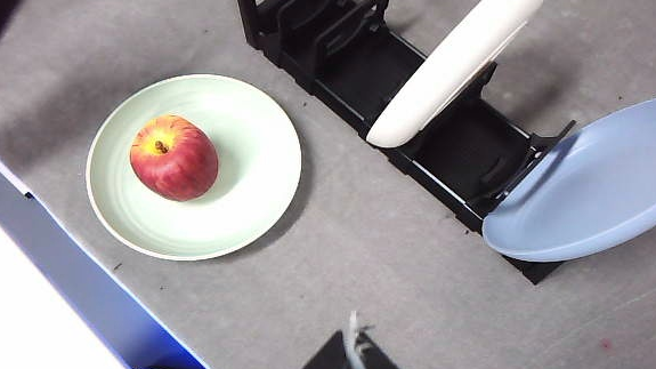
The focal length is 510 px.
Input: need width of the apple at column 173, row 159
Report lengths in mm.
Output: approximately 78 millimeters
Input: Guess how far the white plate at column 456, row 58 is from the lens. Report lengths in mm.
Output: approximately 351 millimeters
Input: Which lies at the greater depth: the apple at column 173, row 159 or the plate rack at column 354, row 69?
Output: the plate rack
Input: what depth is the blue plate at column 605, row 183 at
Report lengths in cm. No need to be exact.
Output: approximately 44 centimeters
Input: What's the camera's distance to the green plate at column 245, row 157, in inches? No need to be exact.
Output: approximately 20 inches
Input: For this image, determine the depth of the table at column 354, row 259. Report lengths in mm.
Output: approximately 488 millimeters
